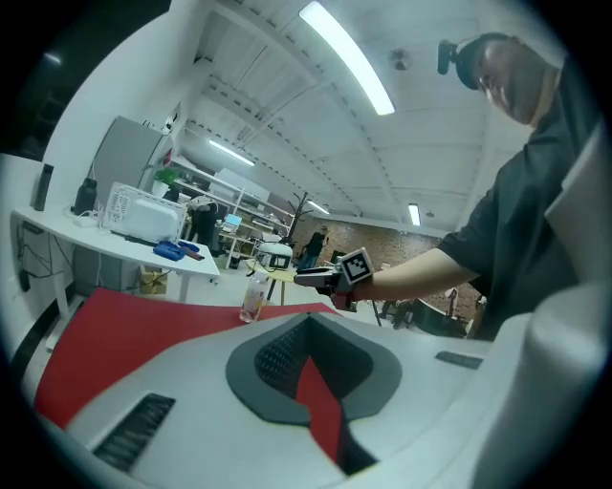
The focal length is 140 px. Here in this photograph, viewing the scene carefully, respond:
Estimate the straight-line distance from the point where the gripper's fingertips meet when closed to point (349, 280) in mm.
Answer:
225

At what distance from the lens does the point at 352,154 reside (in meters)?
2.401

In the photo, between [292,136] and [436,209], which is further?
[436,209]

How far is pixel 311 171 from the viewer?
3.208 meters

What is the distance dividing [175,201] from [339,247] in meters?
4.858

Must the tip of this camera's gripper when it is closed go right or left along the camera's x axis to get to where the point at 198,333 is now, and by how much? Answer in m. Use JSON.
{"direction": "left", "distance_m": 0.293}

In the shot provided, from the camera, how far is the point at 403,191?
282.8 centimetres

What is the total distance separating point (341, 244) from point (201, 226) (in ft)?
14.473

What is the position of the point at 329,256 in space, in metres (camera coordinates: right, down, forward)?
(0.809, 0.475, 5.378)

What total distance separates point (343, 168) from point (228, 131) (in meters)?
2.795

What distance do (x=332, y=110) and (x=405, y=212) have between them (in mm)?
3434

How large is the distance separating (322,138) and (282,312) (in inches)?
108.76

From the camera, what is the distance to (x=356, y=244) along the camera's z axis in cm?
490.0

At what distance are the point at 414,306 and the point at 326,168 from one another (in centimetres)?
424.3

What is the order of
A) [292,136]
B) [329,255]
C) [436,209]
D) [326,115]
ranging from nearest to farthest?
[326,115], [292,136], [436,209], [329,255]

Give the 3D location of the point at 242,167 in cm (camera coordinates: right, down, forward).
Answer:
(-206.8, -241.7, 401.7)

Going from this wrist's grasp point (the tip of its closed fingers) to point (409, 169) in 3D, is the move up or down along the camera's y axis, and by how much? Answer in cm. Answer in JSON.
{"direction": "up", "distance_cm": 140.1}

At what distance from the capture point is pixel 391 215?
4.310 meters

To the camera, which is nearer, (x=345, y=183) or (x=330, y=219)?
(x=345, y=183)

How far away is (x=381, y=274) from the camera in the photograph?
340 millimetres

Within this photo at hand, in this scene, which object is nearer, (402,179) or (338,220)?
(402,179)

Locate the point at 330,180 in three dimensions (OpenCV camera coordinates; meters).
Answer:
(0.607, -1.712, 3.701)

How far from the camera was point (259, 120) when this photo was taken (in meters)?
2.059

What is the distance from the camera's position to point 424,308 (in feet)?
9.942

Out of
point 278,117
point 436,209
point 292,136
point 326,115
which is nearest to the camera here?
point 326,115

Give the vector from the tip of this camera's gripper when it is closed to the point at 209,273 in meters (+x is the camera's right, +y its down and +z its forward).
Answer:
(-0.491, 0.094, 0.515)

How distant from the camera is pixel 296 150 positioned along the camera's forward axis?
276.8 cm
